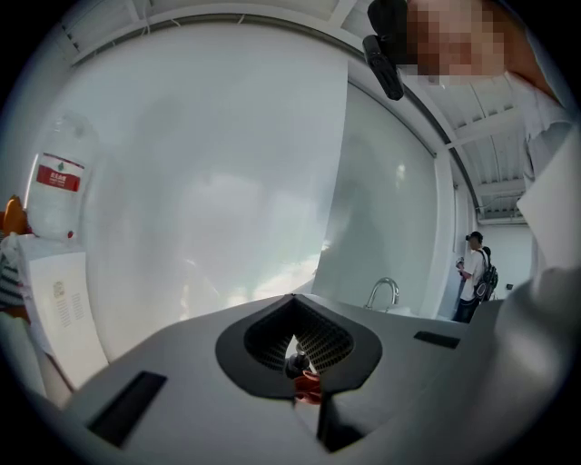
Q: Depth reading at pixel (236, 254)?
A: around 43.6 cm
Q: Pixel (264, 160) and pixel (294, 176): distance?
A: around 12.7 cm
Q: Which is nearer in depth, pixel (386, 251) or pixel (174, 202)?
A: pixel (174, 202)
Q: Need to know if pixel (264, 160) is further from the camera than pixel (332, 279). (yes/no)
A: no
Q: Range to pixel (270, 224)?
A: around 47.0 cm
